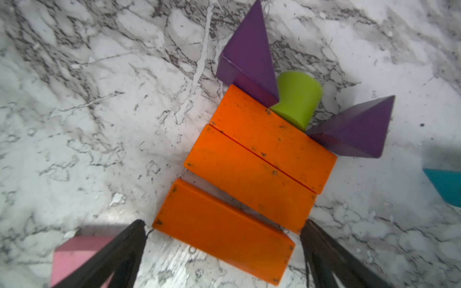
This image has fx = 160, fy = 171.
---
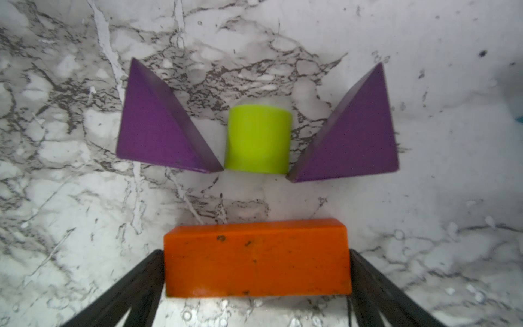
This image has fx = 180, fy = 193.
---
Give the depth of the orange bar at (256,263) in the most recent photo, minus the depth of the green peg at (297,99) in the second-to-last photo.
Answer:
-0.023 m
